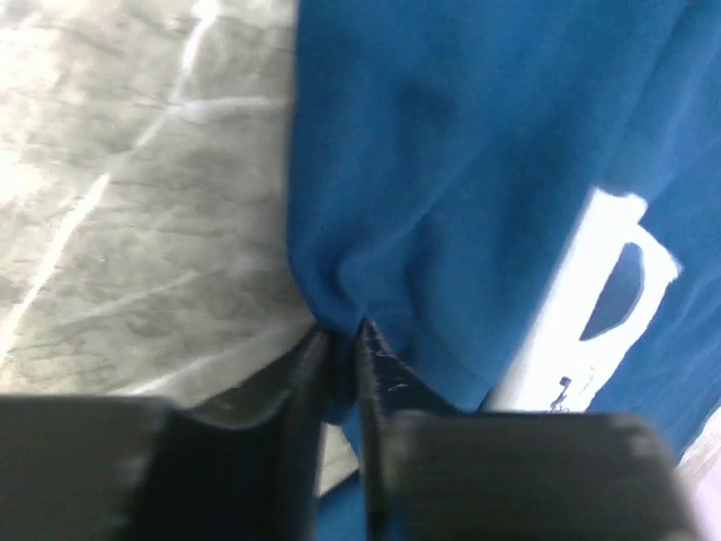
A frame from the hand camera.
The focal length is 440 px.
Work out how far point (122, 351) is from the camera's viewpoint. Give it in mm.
~122 mm

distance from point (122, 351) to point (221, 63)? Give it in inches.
~3.2 in

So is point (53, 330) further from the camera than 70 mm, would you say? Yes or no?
yes

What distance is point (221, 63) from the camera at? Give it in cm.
~10.5 cm

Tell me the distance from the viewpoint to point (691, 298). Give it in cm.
~28.3 cm

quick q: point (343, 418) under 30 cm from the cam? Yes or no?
yes

